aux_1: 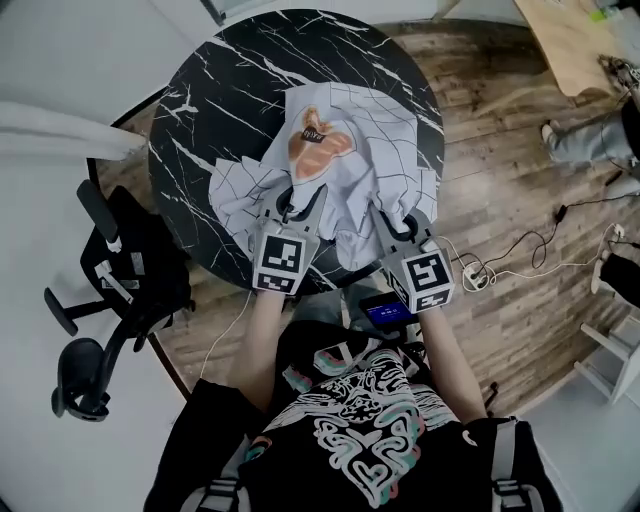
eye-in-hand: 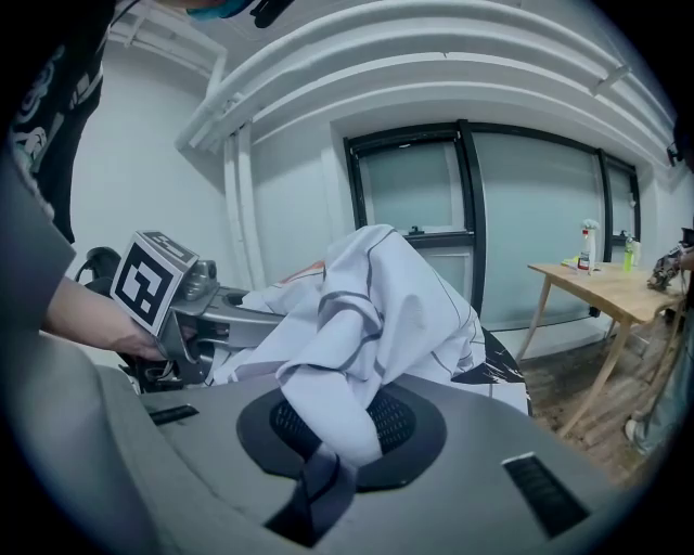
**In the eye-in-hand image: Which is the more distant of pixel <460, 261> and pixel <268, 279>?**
pixel <268, 279>

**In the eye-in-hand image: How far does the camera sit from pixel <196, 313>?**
about 11.8 centimetres

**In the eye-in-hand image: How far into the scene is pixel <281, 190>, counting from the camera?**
about 106.7 centimetres

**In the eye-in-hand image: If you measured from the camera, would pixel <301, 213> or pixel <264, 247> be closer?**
pixel <301, 213>

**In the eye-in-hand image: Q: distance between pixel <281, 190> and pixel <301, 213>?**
about 25.6 centimetres

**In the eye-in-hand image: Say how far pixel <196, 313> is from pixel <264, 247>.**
about 128.4 centimetres

